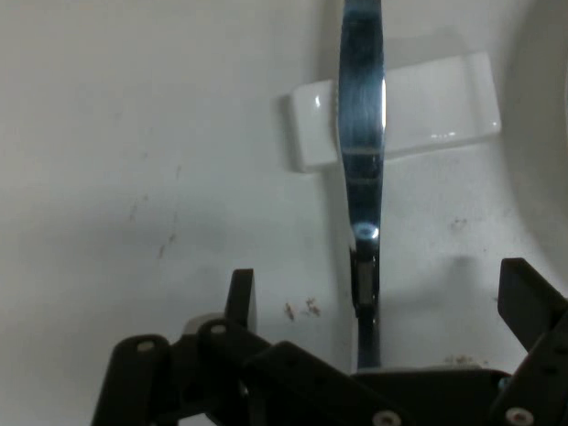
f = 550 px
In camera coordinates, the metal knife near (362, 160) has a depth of 192 mm.
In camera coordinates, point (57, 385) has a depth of 221 mm.
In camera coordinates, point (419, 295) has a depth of 212 mm.
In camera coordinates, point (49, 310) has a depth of 221 mm.
